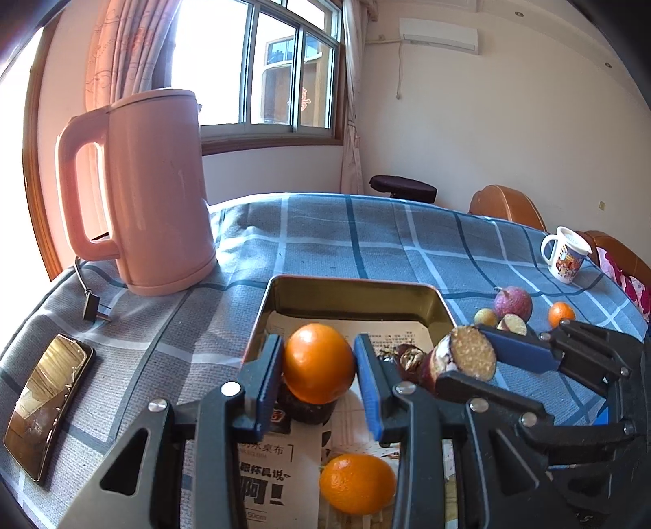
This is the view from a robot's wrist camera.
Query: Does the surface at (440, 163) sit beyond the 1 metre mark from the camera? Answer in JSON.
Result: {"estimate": true}
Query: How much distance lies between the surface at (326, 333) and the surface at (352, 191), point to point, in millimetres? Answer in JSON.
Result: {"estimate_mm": 2414}
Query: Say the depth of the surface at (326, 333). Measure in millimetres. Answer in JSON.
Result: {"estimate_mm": 111}
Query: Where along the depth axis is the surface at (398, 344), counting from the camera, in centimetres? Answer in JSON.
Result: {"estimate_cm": 21.0}
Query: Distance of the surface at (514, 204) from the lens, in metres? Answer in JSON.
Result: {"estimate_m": 1.059}
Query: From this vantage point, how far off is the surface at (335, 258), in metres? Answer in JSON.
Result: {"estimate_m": 0.335}
